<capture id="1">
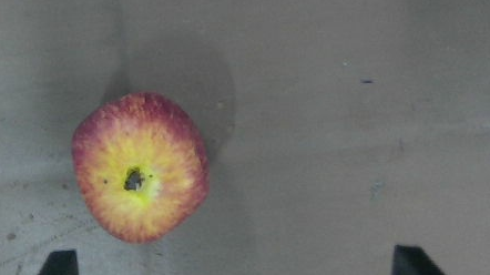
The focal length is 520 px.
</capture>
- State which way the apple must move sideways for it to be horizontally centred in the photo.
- right
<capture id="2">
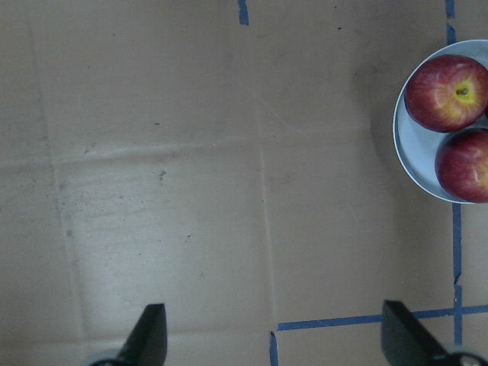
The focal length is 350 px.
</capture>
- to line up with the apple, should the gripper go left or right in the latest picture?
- right
